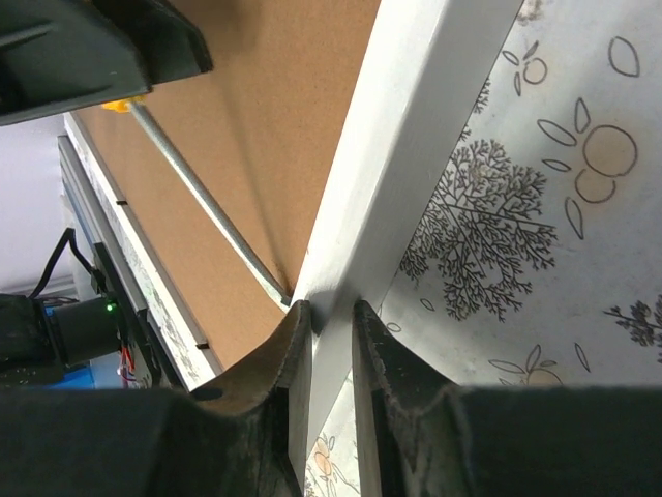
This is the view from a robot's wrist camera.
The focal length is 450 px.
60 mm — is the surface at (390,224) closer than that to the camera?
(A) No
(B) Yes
A

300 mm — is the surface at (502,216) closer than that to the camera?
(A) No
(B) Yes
B

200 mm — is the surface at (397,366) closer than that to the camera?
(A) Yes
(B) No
A

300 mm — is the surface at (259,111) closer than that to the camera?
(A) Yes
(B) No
A

